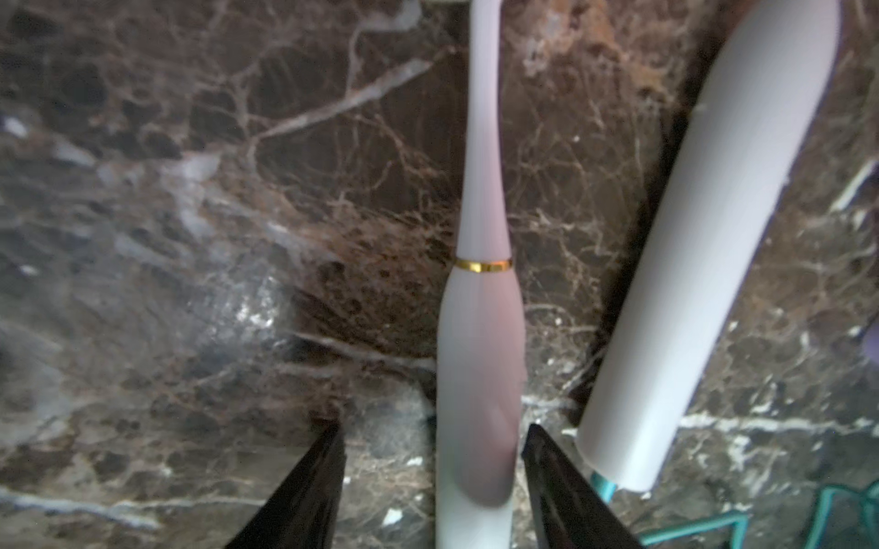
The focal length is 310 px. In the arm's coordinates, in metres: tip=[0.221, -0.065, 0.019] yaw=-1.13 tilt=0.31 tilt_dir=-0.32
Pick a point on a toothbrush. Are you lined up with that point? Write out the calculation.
Toothbrush: pixel (486, 467)
Spot straight below the gripper: (432, 440)
Offset right in the image ≈ 0.011 m
Offset up in the image ≈ 0.002 m
Image right, in the arm's axes = (cos(yaw), sin(yaw)) = (cos(-1.13), sin(-1.13)) = (0.427, -0.904)
Image up, in the arm's axes = (-sin(yaw), cos(yaw)) = (0.904, 0.427)
Move = offset right · image right + offset up · image up = 0.011 · (0.427, -0.904) + 0.002 · (0.904, 0.427) = (0.007, -0.009) m
New position = tip + move = (0.221, -0.065) + (0.007, -0.009) = (0.228, -0.074) m
Distance to move = √(0.007² + (-0.009)²) = 0.011 m
Lined up (within 0.02 m)? 0.011 < 0.02, so yes
